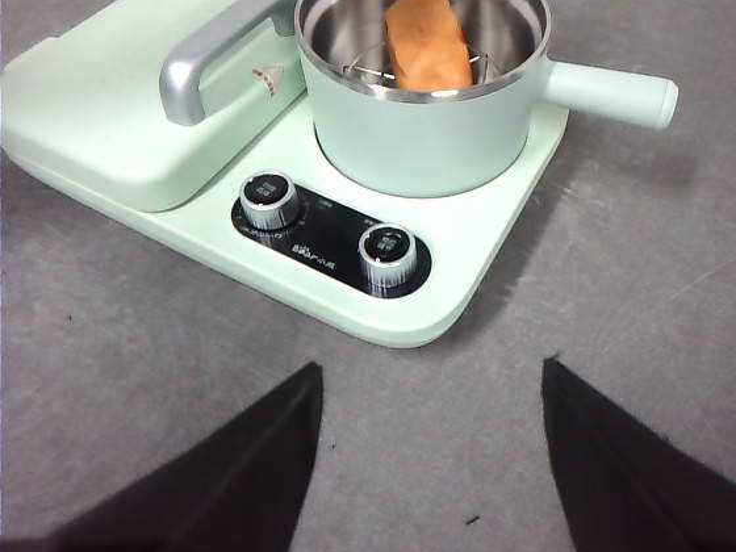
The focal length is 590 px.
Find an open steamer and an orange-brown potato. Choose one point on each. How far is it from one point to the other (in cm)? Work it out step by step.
Open steamer: pixel (421, 122), depth ~ 33.4 cm
Orange-brown potato: pixel (426, 38), depth ~ 35.8 cm
Gap in the image plane ~ 5.5 cm
Depth gap = 35.8 - 33.4 = 2.4 cm
Straight-line distance = sqrt(gap in the image plane**2 + depth gap**2) = sqrt(5.5**2 + 2.4**2) = 6.0 cm
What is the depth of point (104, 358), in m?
0.374
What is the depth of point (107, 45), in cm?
42.6
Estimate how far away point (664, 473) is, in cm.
7.9
